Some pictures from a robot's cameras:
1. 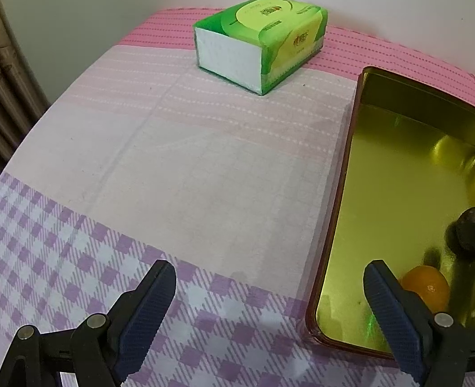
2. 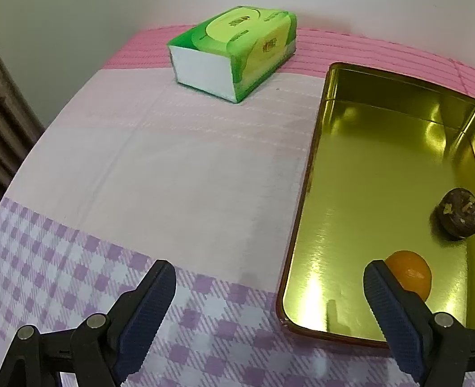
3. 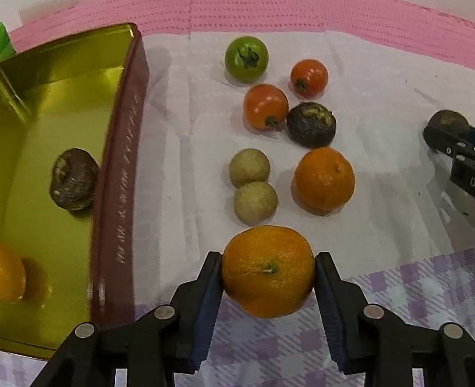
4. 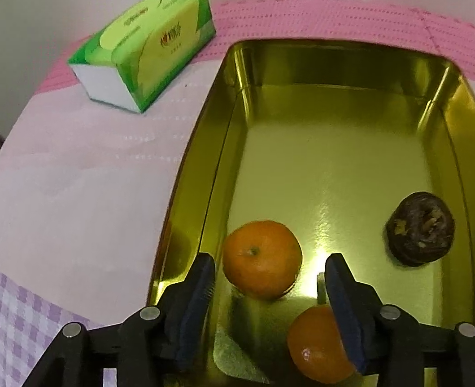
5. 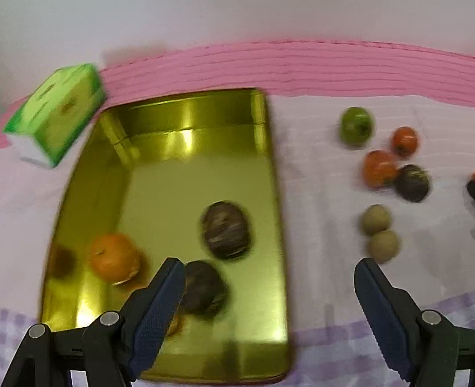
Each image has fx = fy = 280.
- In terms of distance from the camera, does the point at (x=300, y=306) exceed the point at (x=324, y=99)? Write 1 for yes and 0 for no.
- 0
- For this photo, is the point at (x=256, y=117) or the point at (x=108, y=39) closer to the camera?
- Comparing the point at (x=256, y=117) and the point at (x=108, y=39), the smaller distance from the camera belongs to the point at (x=256, y=117).
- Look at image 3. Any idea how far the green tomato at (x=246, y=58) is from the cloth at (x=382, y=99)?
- Straight-line distance, the green tomato at (x=246, y=58) to the cloth at (x=382, y=99): 5.1 inches.
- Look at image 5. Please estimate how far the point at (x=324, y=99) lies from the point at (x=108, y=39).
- The distance of the point at (x=324, y=99) from the point at (x=108, y=39) is about 14.1 inches.
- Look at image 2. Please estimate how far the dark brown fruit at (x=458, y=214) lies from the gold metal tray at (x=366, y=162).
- The distance of the dark brown fruit at (x=458, y=214) from the gold metal tray at (x=366, y=162) is about 3.7 inches.
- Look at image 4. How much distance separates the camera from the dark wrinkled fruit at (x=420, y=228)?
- From the lens, the dark wrinkled fruit at (x=420, y=228) is about 4.8 inches away.
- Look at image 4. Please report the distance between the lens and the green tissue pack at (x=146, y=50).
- The green tissue pack at (x=146, y=50) is at a depth of 8.2 inches.
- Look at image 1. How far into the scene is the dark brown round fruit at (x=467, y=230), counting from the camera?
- The z-distance from the camera to the dark brown round fruit at (x=467, y=230) is 6.1 inches.
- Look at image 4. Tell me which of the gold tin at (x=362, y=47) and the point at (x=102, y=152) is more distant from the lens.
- Of the gold tin at (x=362, y=47) and the point at (x=102, y=152), the camera is farther from the point at (x=102, y=152).
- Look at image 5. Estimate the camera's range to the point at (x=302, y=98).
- The camera's distance to the point at (x=302, y=98) comes out to 12.0 inches.
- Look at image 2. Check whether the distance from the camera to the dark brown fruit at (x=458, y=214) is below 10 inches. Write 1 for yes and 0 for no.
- 1
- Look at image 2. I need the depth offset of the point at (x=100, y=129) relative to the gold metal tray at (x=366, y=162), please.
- With the gold metal tray at (x=366, y=162) set to zero depth, the point at (x=100, y=129) sits at 2.8 inches.
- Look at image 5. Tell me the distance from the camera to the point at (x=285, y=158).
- In camera coordinates, the point at (x=285, y=158) has a depth of 10.2 inches.
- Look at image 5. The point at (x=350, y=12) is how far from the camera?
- The camera is separated from the point at (x=350, y=12) by 13.3 inches.
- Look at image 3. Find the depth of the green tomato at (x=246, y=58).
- The depth at the green tomato at (x=246, y=58) is 7.8 inches.
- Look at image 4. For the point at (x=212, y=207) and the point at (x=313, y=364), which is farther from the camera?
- Comparing how far the point at (x=212, y=207) and the point at (x=313, y=364) are from the camera, the farther is the point at (x=212, y=207).
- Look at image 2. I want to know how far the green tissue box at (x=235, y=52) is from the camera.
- The green tissue box at (x=235, y=52) has a depth from the camera of 9.6 inches.
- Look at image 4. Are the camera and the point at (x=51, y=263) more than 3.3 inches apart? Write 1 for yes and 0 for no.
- 1
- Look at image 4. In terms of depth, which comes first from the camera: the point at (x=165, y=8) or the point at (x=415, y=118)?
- For the point at (x=165, y=8) versus the point at (x=415, y=118), closer to the camera is the point at (x=415, y=118).
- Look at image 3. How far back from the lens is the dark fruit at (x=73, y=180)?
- The image puts the dark fruit at (x=73, y=180) at a depth of 6.0 inches.
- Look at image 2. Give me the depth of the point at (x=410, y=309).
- The depth at the point at (x=410, y=309) is 2.8 inches.
